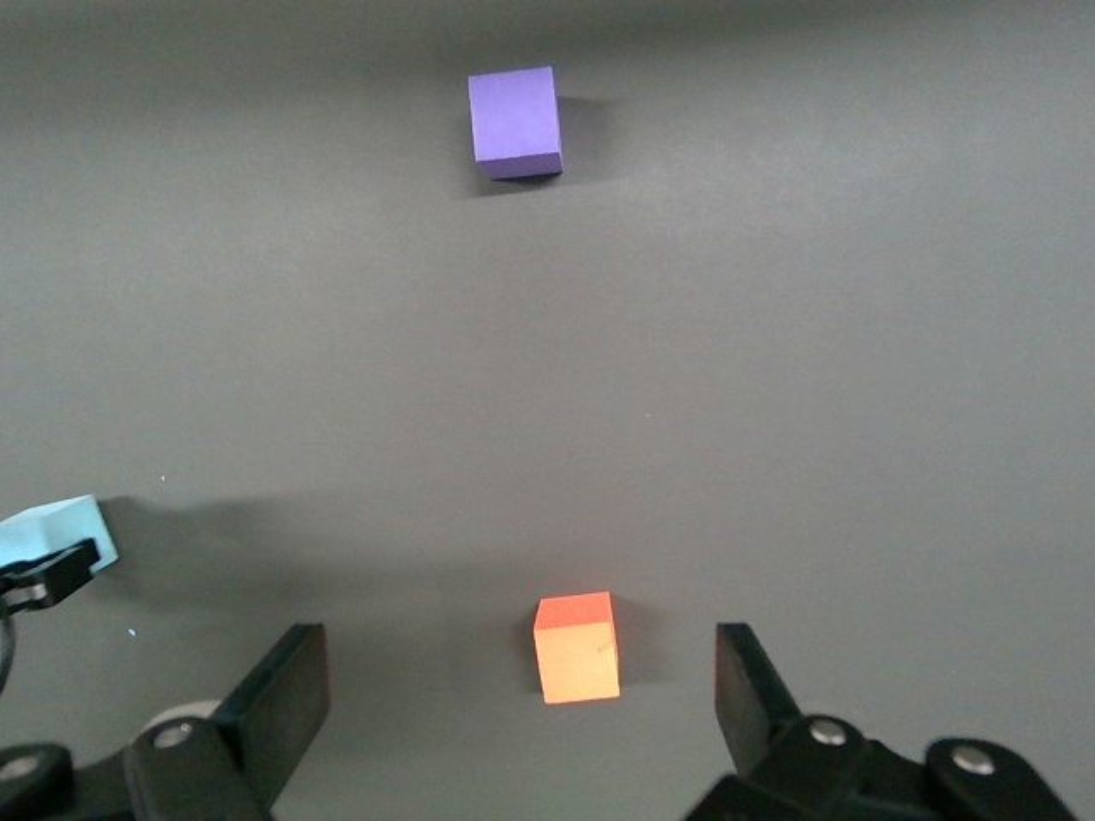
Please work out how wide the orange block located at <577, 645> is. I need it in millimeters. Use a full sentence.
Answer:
A gripper closing on the orange block located at <577, 645> needs an opening of about 64 mm.
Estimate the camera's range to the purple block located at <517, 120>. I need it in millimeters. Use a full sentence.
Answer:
The distance from the camera to the purple block located at <517, 120> is 470 mm.
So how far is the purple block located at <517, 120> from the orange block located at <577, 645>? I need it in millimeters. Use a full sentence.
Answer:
Between the purple block located at <517, 120> and the orange block located at <577, 645>, the distance is 396 mm.
